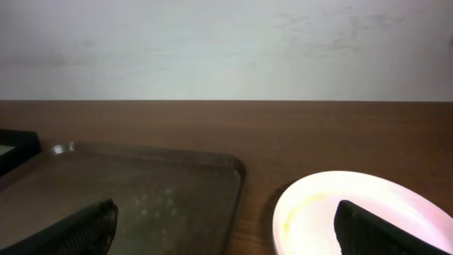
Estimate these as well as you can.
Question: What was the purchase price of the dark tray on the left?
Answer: The price of the tray cannot be determined from the photo.

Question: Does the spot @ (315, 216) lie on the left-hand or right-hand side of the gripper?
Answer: Right

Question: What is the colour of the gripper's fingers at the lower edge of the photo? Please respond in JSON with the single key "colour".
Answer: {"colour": "black"}

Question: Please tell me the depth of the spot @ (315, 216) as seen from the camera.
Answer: 28.4 cm

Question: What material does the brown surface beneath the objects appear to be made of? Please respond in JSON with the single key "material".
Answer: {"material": "wood"}

